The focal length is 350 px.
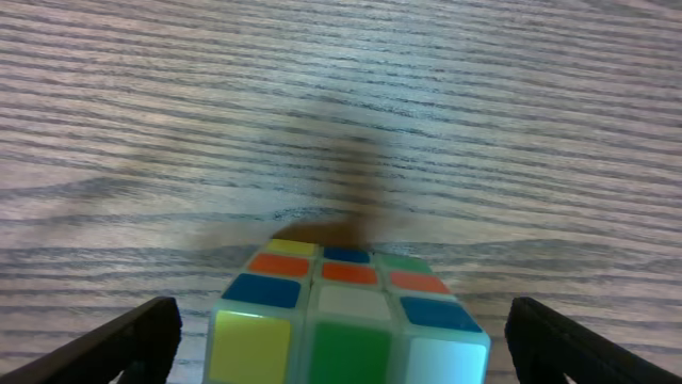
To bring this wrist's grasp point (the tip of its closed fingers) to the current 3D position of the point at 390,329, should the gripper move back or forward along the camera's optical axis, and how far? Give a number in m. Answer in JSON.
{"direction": "back", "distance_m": 0.028}

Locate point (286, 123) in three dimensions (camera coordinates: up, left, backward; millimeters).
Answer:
(23, 18, -121)

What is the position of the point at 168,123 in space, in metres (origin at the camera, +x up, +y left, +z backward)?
(0.024, 0.060, -0.121)

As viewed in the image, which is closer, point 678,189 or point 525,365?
point 525,365

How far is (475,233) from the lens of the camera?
12.2 cm

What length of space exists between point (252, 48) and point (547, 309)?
0.385 ft

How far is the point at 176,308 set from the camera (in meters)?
0.095

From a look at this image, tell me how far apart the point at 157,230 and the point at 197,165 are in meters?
0.028

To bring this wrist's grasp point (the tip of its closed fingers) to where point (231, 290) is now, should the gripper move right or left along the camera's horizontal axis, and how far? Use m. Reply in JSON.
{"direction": "left", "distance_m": 0.022}

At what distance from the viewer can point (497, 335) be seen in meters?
0.125

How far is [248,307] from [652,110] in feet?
0.476

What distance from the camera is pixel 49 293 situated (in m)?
0.127

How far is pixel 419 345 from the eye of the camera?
6.6 cm

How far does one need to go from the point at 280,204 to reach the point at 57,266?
0.283ft

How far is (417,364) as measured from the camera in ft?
0.218

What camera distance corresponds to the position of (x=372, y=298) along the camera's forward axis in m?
0.079

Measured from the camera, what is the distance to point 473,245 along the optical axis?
123mm

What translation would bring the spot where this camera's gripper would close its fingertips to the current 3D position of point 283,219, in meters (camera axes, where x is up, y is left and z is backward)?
(0.025, 0.019, -0.028)

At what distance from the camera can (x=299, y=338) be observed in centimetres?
6.6

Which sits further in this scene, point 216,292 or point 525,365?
point 216,292

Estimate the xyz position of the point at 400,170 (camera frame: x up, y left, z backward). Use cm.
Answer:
(0.7, -2.2, -12.1)

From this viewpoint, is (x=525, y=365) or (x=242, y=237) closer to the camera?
(x=525, y=365)

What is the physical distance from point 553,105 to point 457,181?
0.138 ft

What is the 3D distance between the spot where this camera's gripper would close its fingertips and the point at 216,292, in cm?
5.4

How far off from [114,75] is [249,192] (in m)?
0.063
